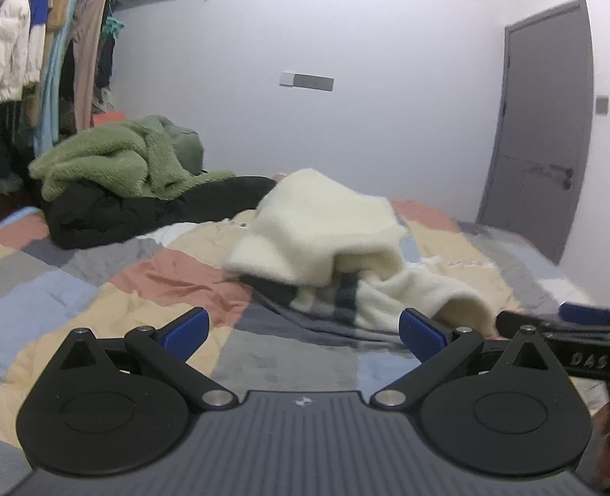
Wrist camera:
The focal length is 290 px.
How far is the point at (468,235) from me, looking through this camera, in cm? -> The camera is 87.6cm from the point at (468,235).
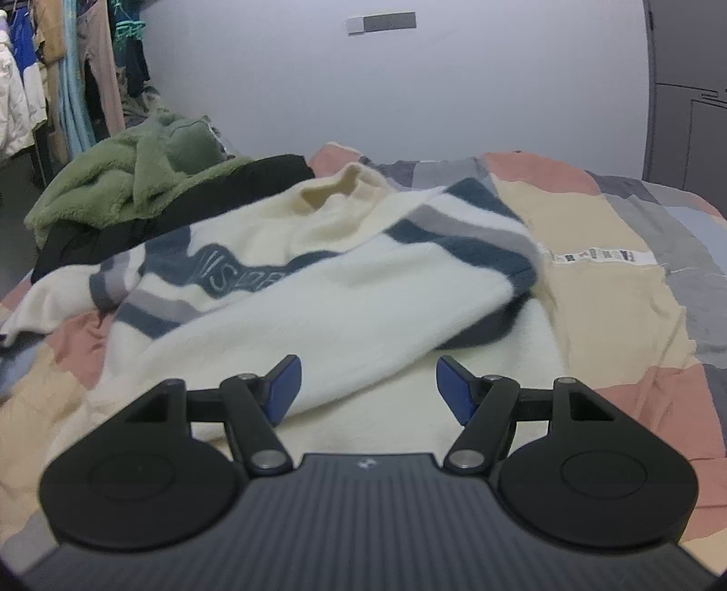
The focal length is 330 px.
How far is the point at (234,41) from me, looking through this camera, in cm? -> The camera is 153.8cm from the point at (234,41).
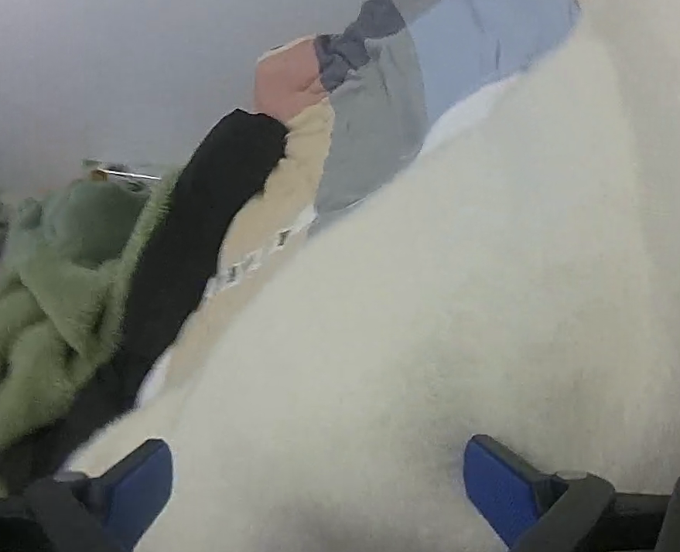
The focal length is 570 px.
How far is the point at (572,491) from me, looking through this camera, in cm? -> The camera is 8.6cm from the point at (572,491).
